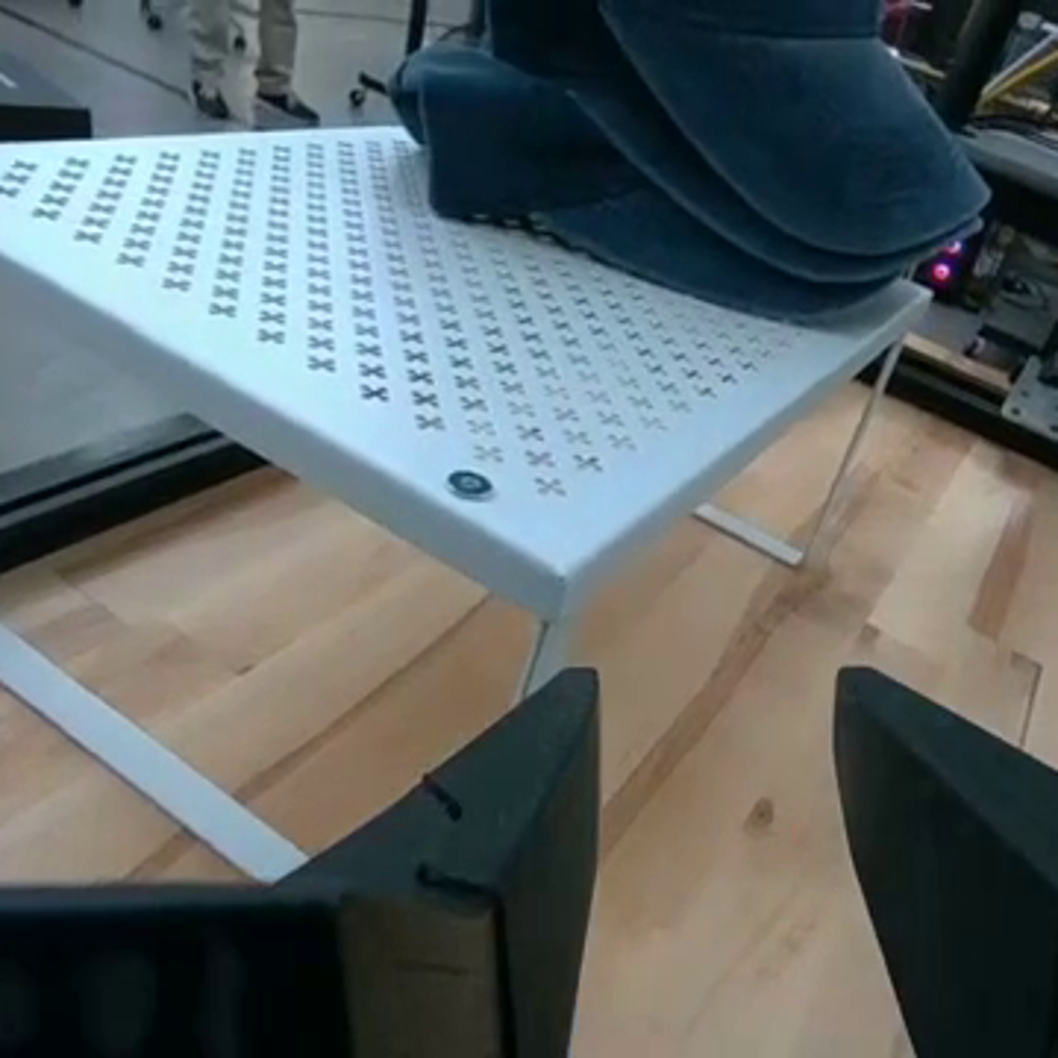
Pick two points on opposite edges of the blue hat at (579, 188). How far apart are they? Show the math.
True span ≈ 16.9 cm
Endpoints: (395, 101), (841, 311)
Span in pixels = √((841 - 395)² + (311 - 101)²) = 493 px
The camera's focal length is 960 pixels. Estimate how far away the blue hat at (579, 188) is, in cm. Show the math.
Distance from the camera = focal length · true span / span in pixels = 960 · 16.9 / 493 = 32.9 cm
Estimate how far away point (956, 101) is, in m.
1.11
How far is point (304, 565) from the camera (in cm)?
38.8
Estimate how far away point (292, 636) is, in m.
0.36
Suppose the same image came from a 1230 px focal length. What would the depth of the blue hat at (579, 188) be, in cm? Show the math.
Distance from the camera = focal length · true span / span in pixels = 1230 · 16.9 / 493 = 42.2 cm
